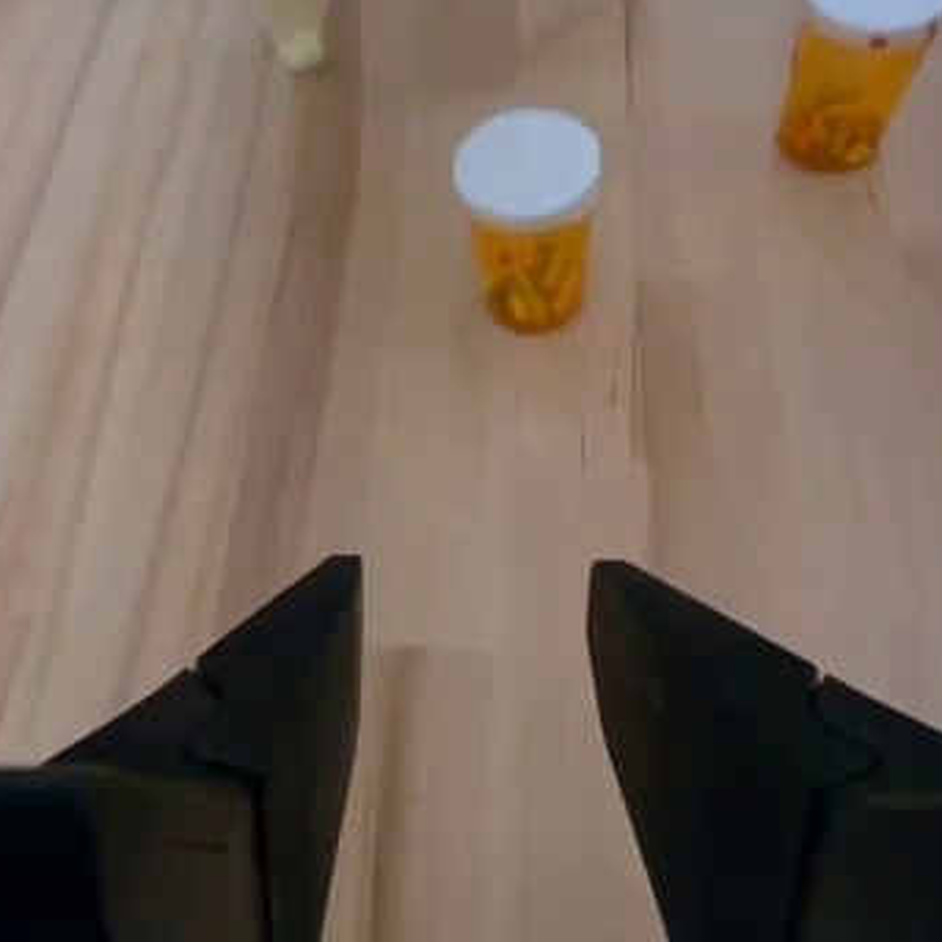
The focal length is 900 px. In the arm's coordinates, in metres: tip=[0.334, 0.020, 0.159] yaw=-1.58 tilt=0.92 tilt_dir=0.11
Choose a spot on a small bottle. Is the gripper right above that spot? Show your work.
Small bottle: pixel (304, 23)
Spot straight below the gripper: (545, 836)
Error right in the image ≈ -0.081 m
Error up in the image ≈ 0.344 m
Image right, in the arm's axes = (cos(yaw), sin(yaw)) = (cos(-1.58), sin(-1.58)) = (-0.009, -1.000)
Image up, in the arm's axes = (-sin(yaw), cos(yaw)) = (1.000, -0.009)
Move = error right × image right + error up × image up = -0.081 × (-0.009, -1.000) + 0.344 × (1.000, -0.009) = (0.345, 0.078) m
Goal = tip + move = (0.334, 0.020) + (0.345, 0.078) = (0.679, 0.098) m
Distance to move = √(0.345² + 0.078²) = 0.354 m
Lined up (within 0.02 m)? 0.354 ≥ 0.02, so no
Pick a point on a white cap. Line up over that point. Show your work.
White cap: pixel (530, 152)
Spot straight below the gripper: (545, 836)
Error right in the image ≈ 0.013 m
Error up in the image ≈ 0.186 m
Image right, in the arm's axes = (cos(yaw), sin(yaw)) = (cos(-1.58), sin(-1.58)) = (-0.009, -1.000)
Image up, in the arm's axes = (-sin(yaw), cos(yaw)) = (1.000, -0.009)
Move = error right × image right + error up × image up = 0.013 × (-0.009, -1.000) + 0.186 × (1.000, -0.009) = (0.186, -0.015) m
Goal = tip + move = (0.334, 0.020) + (0.186, -0.015) = (0.520, 0.005) m
Distance to move = √(0.186² + (-0.015)²) = 0.187 m
Lined up already (within 0.02 m)? 0.187 ≥ 0.02, so no
